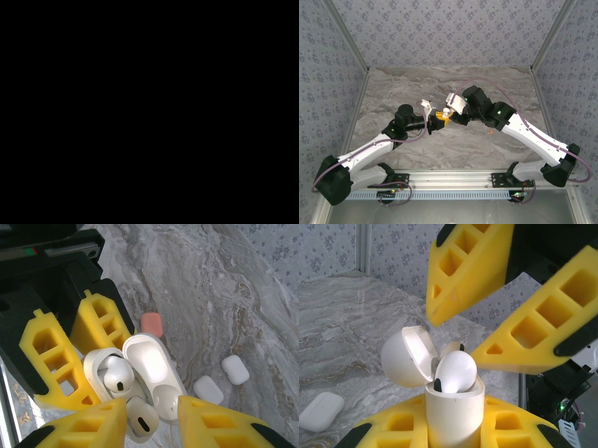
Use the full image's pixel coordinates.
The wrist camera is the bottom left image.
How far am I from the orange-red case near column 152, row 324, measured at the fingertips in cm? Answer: 29.6
